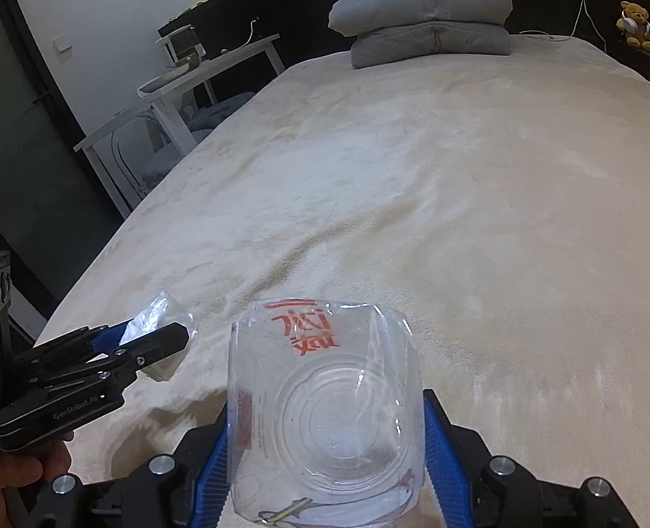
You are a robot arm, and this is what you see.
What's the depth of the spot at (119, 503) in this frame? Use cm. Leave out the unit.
5.5
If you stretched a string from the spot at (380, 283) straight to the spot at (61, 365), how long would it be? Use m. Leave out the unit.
0.280
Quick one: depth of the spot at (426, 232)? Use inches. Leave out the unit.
14.1
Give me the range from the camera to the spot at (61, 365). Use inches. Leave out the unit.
7.4
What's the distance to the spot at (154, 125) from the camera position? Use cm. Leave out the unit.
164.5
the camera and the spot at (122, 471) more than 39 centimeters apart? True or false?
false
